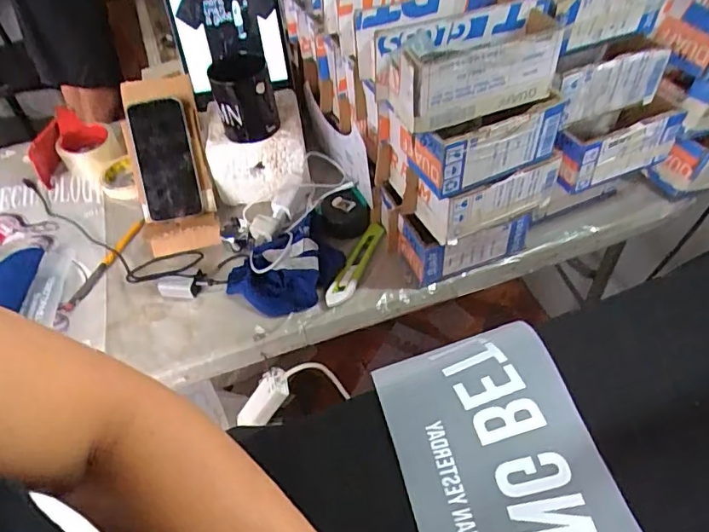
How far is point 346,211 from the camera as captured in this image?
783 mm

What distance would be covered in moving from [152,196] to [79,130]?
0.281 m

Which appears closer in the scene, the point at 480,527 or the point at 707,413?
the point at 480,527

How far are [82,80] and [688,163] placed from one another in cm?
148.2

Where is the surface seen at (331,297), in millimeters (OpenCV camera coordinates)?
(-29, 40, 682)

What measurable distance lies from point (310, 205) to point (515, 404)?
0.462 metres

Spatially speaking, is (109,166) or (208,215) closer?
(208,215)

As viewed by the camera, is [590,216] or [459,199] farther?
[590,216]

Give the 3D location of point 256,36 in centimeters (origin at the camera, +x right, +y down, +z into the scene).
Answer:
(-15.7, -37.0, 84.6)

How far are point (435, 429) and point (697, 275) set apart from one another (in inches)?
11.86

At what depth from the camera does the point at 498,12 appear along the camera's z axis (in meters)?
0.516

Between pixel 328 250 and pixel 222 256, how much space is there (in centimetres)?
17.1

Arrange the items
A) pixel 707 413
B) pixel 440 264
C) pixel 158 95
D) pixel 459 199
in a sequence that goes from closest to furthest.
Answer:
pixel 707 413
pixel 459 199
pixel 440 264
pixel 158 95

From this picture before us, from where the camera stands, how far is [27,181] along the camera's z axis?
921mm

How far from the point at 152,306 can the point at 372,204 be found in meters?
0.343

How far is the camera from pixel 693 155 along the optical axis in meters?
0.724

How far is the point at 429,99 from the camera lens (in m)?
0.487

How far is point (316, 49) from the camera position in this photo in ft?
2.519

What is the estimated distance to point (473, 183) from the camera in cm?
57.7

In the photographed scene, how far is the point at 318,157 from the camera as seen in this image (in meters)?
0.821

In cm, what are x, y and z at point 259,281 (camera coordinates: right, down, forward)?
(-12.7, 2.1, 70.6)

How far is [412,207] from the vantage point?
67.0 cm

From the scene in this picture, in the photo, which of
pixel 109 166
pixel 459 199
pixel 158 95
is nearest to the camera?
pixel 459 199
